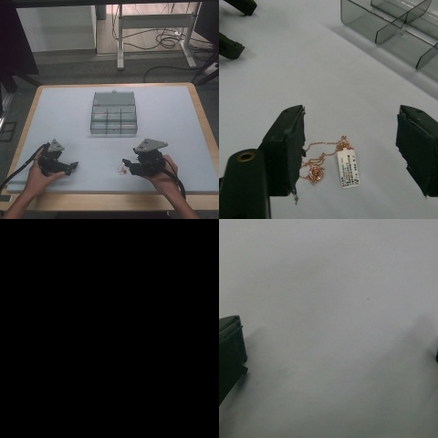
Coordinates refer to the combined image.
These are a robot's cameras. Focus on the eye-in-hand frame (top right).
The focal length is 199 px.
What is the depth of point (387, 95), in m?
0.212
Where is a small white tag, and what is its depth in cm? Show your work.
Pixel: (348, 168)
Opposite edges: (344, 147), (351, 186)
Size in the image = sqrt((351 - 344)**2 + (186 - 147)**2) = 40 px
Actual size ~ 3.3 cm
Depth = focal length * actual size / size in the image = 199 * 3.3 / 40 = 16.4 cm
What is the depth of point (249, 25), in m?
0.284
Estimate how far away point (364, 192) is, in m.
0.161
